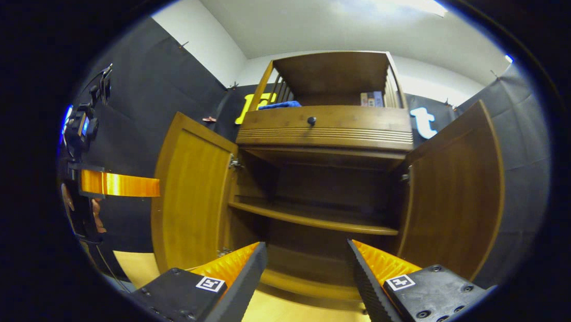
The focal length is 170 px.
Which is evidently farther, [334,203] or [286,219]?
[334,203]

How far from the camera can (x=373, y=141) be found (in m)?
0.382

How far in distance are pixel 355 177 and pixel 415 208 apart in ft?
1.500

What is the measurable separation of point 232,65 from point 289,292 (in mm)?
2577

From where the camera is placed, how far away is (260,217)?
72.1cm

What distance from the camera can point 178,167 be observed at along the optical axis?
0.370 metres

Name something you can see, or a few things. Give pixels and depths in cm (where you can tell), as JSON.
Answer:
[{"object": "blue cloth", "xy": [282, 104]}, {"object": "small round dark knob", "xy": [311, 119], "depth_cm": 46.2}, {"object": "pale wooden floor", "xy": [293, 321]}, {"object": "brown wooden double-door shoe cabinet", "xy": [329, 149], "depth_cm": 43.9}]

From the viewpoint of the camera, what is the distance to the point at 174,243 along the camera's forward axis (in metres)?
0.322

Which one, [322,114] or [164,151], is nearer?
[164,151]

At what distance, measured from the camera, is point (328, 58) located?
25.29 inches

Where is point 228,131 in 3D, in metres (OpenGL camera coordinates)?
(-0.434, 0.252, -1.184)

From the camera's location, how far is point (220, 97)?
1.282m

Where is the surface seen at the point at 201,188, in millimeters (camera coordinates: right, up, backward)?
(-251, -87, -440)

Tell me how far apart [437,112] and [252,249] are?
54.27 inches

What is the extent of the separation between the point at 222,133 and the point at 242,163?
70.5cm

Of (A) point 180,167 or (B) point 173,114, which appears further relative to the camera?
(B) point 173,114

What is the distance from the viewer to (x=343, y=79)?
763mm

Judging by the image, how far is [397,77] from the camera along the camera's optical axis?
423 millimetres
